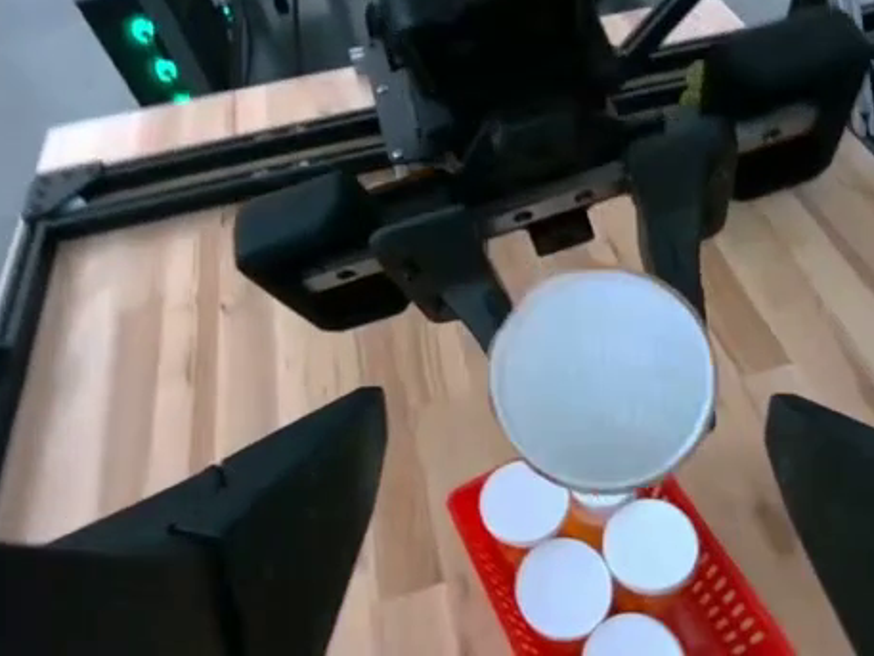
Query: Where should a robot be, left or right of the round white cap seen at (x=651, y=547), to pull it away from the side edge of the picture it's nearest?
Result: left
Query: Pushing the red basket seen at (x=720, y=618) from its right side in the image, would it travel toward the middle or the edge of the photo?
Result: the middle
